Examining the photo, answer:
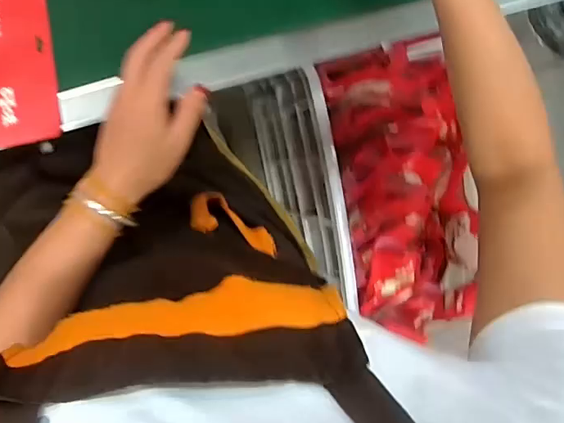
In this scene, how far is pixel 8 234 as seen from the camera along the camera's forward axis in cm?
53.4

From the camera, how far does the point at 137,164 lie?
407 millimetres

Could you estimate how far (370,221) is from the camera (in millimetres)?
819

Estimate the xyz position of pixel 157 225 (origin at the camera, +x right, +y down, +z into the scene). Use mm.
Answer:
(-128, 15, 512)

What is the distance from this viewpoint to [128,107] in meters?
0.406

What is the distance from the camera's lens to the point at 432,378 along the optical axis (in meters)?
0.250

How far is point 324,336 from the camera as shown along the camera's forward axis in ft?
0.902

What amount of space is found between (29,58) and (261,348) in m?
0.386

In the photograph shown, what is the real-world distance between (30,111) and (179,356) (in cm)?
32.8

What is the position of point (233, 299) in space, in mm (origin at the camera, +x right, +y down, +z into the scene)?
(-28, 54, 304)

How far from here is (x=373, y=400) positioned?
0.792 ft

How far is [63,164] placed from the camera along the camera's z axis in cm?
55.0

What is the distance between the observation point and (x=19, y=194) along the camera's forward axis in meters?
0.546

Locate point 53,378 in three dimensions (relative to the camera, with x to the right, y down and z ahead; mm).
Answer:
(-123, 100, 256)
